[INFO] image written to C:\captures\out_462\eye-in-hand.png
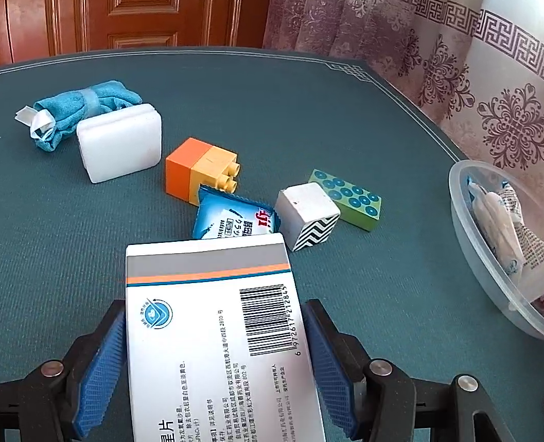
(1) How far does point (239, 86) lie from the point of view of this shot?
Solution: 369 mm.
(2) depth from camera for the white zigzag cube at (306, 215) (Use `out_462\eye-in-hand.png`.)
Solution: 190 mm.
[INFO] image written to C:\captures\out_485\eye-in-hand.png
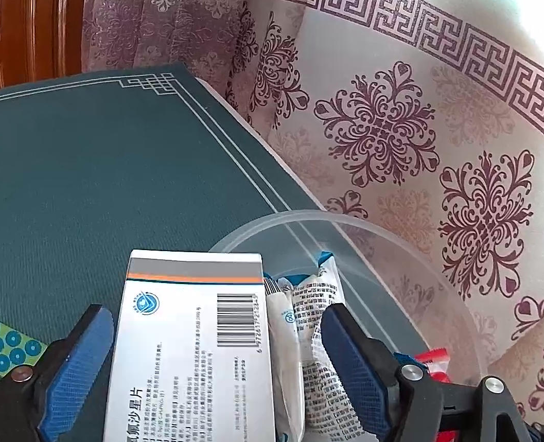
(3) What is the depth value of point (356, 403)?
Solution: 79 mm.
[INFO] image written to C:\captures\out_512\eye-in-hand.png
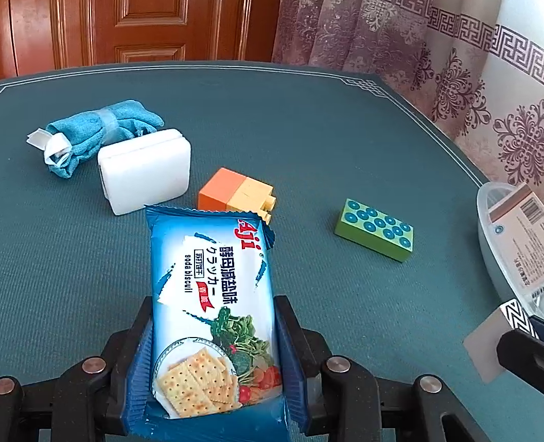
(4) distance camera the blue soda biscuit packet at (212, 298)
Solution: 107 mm.
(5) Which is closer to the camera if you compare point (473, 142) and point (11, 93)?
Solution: Point (11, 93).
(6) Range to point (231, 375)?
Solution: 94 mm.
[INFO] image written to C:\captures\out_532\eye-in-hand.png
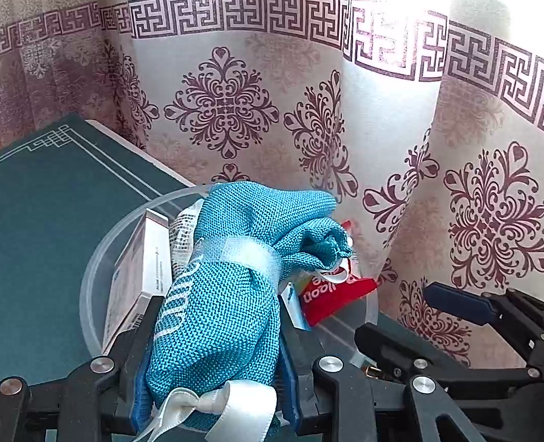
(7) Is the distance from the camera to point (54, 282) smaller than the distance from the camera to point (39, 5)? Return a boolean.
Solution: True
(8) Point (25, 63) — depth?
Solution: 348 mm.
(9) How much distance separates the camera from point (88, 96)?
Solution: 471 mm.
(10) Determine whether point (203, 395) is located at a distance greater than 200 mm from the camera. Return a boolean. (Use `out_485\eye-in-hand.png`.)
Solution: False
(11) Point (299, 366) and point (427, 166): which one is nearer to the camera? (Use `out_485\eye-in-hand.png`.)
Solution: Point (299, 366).
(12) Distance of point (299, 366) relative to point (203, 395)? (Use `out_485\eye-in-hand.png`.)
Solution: 61 mm.
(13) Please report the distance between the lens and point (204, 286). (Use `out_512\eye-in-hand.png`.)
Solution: 109 mm.
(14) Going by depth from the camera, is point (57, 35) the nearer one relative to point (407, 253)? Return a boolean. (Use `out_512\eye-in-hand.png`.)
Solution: False
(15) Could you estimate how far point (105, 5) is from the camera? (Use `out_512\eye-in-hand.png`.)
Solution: 573 mm.
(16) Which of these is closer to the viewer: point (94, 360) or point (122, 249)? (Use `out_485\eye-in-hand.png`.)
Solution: Point (94, 360).
